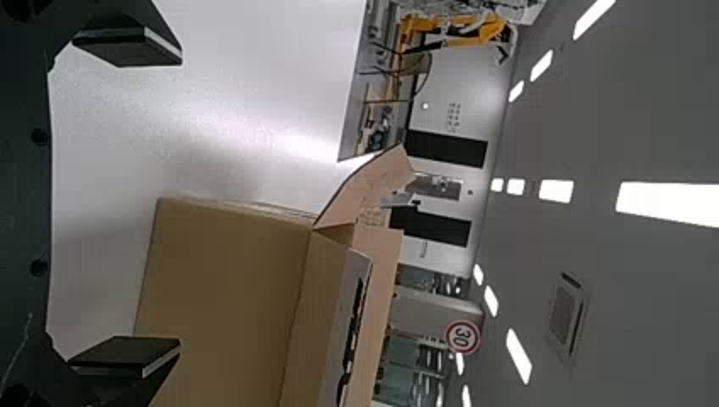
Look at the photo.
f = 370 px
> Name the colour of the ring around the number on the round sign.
Red.
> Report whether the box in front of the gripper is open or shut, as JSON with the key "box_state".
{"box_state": "open"}
> Tell which is farther away: the surface at column 502, row 85 or the surface at column 190, row 336. Reply in plain English.
The surface at column 502, row 85.
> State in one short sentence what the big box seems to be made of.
It seems to be made of cardboard.
> Give me the range from the camera to the surface at column 253, row 219. Reply in plain English.
21.0 cm or so.
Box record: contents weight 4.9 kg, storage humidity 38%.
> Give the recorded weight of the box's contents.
4.9 kg
> Please report the distance between the lens and the carton @ column 228, row 297. Reply in plain English.
Approximately 21.4 cm.
